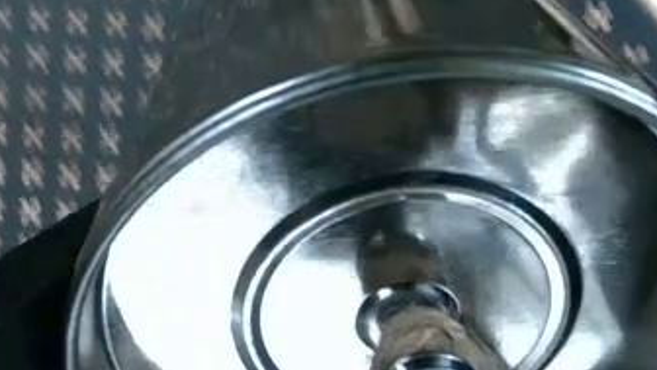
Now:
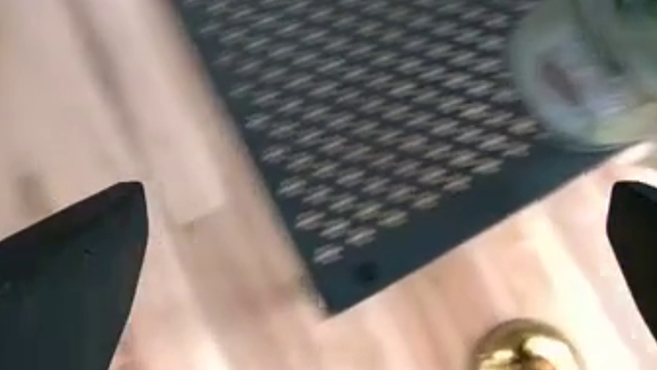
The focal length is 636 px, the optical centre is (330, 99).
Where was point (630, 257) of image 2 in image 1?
on the gripper
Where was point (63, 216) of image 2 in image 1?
on the gripper
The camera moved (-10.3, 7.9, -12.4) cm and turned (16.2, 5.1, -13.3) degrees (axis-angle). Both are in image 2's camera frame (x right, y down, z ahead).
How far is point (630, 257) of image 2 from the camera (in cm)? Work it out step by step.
Same point in image 1: it moves with the camera, so can't triangulate
Depth by eye ≈ 10.0 cm
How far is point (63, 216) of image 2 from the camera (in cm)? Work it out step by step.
Same point in image 1: it moves with the camera, so can't triangulate
Depth by eye ≈ 8.8 cm
